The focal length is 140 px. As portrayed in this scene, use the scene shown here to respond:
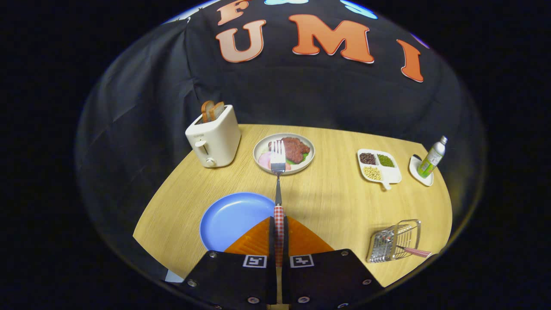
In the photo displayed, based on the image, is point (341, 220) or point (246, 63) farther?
point (246, 63)

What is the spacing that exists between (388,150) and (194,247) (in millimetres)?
744

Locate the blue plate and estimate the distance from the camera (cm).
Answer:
(228, 219), 29.2 cm

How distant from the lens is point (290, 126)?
0.663 meters

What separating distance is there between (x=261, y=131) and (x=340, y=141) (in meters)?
0.349

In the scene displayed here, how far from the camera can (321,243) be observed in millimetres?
85

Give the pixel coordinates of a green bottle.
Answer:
(431, 158)

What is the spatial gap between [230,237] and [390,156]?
57.9 centimetres

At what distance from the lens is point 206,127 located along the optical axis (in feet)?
1.151

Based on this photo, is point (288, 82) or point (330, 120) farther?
point (330, 120)

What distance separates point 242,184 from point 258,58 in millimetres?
655

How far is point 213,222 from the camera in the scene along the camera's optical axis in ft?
0.919

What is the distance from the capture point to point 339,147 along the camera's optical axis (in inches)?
19.71

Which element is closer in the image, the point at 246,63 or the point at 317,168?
the point at 317,168

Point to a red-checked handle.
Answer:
(415, 251)

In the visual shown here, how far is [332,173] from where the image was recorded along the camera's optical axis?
396 mm

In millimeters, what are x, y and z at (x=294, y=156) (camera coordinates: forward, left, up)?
(439, -49, 17)

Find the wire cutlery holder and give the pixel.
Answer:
(394, 241)

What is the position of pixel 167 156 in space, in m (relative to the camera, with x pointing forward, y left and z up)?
(0.715, 0.731, 0.029)

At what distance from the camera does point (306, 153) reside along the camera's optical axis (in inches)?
18.10

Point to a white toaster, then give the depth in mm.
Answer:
(214,137), 364 mm

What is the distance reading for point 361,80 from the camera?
1.445 feet

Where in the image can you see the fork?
(278,172)
